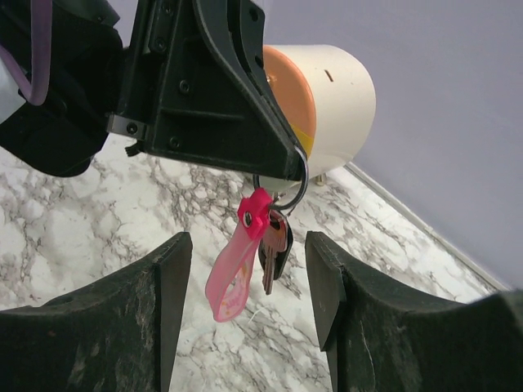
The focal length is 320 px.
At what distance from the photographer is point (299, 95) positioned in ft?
1.526

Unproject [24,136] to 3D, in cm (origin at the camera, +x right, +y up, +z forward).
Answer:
(-17.7, 4.5, 23.5)

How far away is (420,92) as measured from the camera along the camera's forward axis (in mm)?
612

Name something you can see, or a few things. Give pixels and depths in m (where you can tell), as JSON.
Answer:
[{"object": "keyring", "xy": [304, 187]}, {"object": "keys", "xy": [276, 242], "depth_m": 0.160}, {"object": "bright pink strap tag", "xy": [233, 270], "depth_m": 0.171}]

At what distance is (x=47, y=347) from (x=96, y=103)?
0.761 feet

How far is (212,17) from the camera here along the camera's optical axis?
159mm

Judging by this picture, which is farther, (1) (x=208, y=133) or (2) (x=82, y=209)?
(2) (x=82, y=209)

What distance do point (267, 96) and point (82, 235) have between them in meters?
0.431

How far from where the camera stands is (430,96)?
1.972 feet

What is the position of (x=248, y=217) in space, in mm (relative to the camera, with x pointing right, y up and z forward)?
(-7, -10, 153)

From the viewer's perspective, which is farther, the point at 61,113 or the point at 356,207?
the point at 356,207

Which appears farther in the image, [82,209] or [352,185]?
[352,185]

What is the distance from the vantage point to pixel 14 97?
8.57 inches

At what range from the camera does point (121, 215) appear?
20.38 inches

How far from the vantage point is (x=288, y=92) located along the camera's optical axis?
1.568ft

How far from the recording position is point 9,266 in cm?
41.8

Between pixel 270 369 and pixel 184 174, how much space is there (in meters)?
0.377

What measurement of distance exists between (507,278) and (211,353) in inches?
21.88
